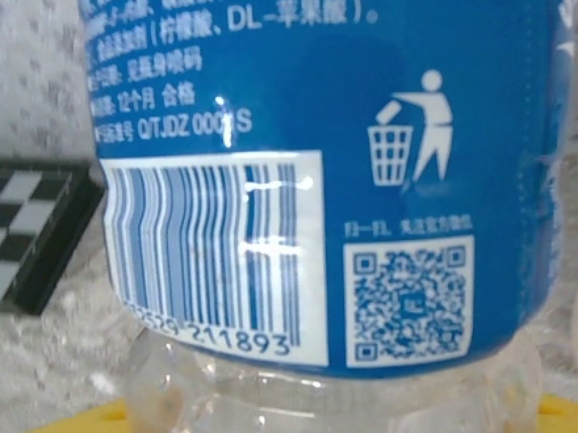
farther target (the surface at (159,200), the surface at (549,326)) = The surface at (549,326)
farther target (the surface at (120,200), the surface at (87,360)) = The surface at (87,360)
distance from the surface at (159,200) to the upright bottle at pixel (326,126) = 22 millimetres
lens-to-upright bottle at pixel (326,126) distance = 56 millimetres
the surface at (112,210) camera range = 69 millimetres
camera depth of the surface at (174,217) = 62 millimetres
